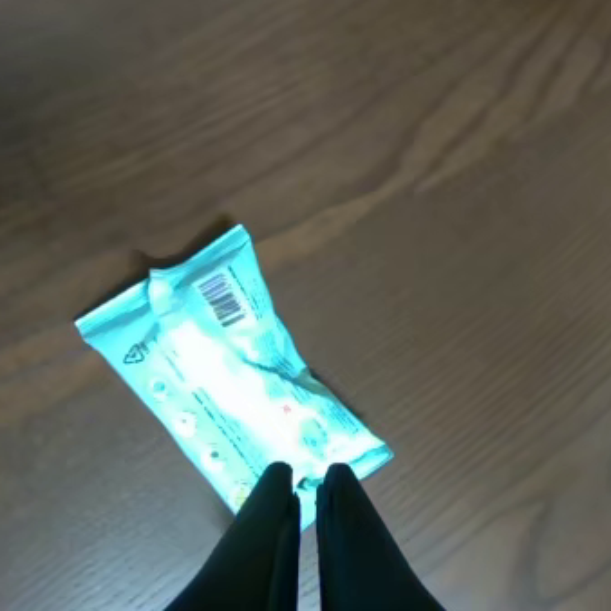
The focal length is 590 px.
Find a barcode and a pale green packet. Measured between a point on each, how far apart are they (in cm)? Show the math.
Barcode: pixel (216, 288), depth ≈ 26.2 cm
Pale green packet: pixel (187, 333), depth ≈ 25.3 cm
Offset in the image plane ≈ 2.2 cm
Depth offset = 26.2 − 25.3 = 0.9 cm
Total distance = √(offset in the image plane² + depth offset²) = √(2.2² + 0.9²) = 2.4 cm
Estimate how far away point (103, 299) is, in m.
0.27
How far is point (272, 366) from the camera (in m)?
0.26
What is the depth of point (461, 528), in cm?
29.6
